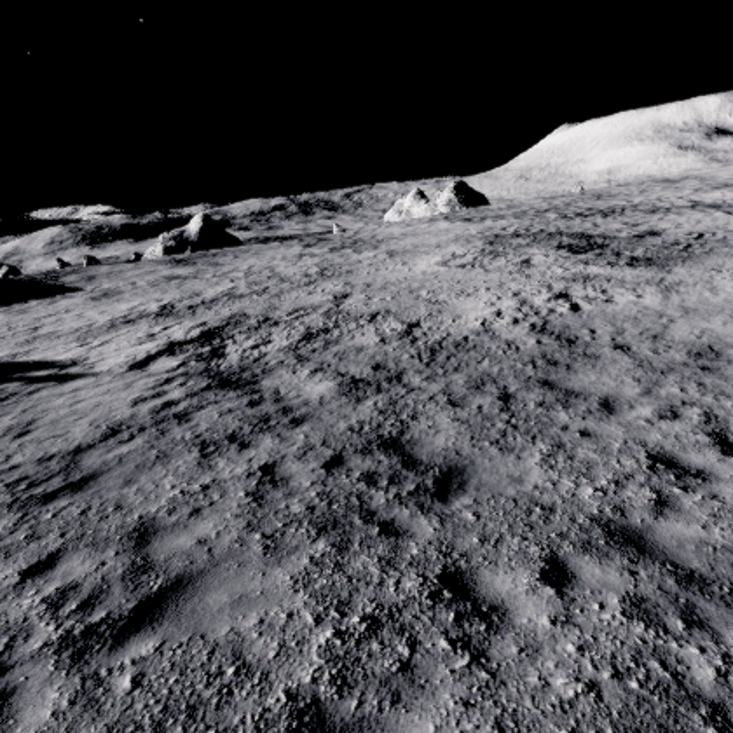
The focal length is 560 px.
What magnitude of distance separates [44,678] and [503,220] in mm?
62013

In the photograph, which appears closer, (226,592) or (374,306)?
(226,592)

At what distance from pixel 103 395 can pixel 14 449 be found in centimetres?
366

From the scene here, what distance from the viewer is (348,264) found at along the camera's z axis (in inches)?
1555

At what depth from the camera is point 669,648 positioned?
437cm

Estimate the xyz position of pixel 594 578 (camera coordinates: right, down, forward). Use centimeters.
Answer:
(228, 213, 537)

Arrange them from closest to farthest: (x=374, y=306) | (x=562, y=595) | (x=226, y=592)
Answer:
(x=562, y=595) < (x=226, y=592) < (x=374, y=306)

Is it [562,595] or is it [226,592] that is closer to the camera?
[562,595]

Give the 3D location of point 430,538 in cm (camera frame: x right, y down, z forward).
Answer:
(75, 202, 634)

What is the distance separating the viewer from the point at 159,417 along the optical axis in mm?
11928

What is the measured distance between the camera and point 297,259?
49.1 meters

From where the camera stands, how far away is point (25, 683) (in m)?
4.53

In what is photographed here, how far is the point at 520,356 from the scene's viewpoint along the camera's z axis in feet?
44.7

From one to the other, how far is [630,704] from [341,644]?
233 cm

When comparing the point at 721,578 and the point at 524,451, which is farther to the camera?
the point at 524,451

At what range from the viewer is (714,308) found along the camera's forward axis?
15.7 m

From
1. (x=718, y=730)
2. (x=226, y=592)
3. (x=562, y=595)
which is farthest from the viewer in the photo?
(x=226, y=592)

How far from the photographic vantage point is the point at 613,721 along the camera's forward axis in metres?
3.72

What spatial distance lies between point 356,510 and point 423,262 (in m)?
29.0

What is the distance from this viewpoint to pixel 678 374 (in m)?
11.1

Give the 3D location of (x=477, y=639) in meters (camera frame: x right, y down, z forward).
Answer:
(0.97, 2.39, 4.64)

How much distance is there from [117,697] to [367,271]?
31.1 meters

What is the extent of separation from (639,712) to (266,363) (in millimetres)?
13408
